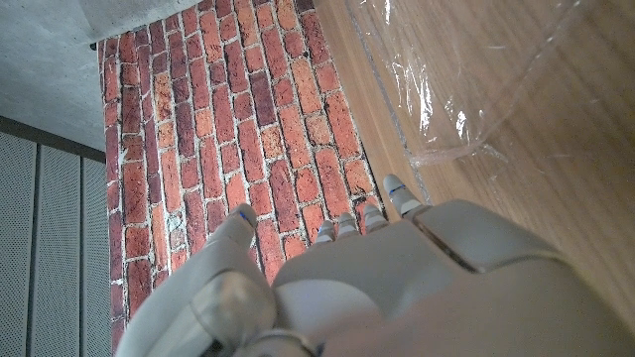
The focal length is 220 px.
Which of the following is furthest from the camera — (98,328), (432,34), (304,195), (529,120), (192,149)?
(98,328)

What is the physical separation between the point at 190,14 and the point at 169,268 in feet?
2.699

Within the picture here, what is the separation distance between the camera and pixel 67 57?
919mm

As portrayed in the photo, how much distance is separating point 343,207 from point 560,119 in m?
0.472

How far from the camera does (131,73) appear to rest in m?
0.809

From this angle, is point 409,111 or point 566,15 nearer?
point 566,15

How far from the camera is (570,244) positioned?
4.85 inches

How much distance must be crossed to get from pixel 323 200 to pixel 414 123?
350 mm

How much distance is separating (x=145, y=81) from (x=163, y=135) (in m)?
0.227

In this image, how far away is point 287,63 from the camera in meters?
0.696

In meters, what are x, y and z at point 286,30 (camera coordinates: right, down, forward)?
(-0.086, -0.466, 0.725)

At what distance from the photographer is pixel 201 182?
66.2 cm

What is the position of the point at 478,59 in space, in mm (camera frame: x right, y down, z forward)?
(111, -77, 148)

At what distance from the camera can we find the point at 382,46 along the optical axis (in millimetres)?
292

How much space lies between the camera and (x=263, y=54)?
72.1cm

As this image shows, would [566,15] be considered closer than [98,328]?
Yes

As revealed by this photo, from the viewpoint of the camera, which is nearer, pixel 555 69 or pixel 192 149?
pixel 555 69

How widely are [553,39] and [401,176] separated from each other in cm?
27.0

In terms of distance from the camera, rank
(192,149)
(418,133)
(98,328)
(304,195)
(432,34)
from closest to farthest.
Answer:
(432,34) < (418,133) < (304,195) < (192,149) < (98,328)

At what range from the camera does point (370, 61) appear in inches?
14.02

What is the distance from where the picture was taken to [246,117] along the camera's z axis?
2.233 feet

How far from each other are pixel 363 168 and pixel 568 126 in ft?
1.571

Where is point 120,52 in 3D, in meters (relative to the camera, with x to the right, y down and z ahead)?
(-0.731, -0.463, 0.840)
